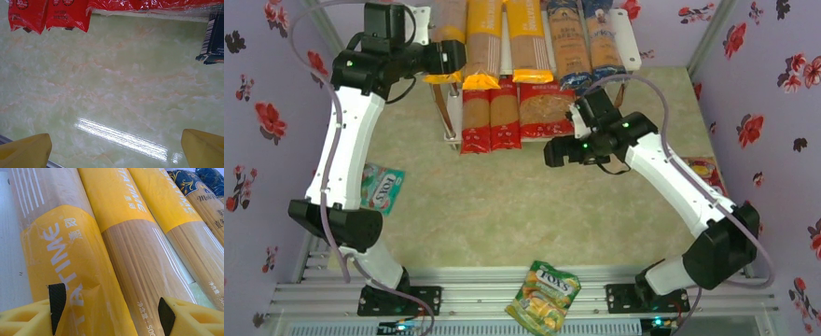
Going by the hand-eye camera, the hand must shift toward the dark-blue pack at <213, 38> up.
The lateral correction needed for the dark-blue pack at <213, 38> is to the right.
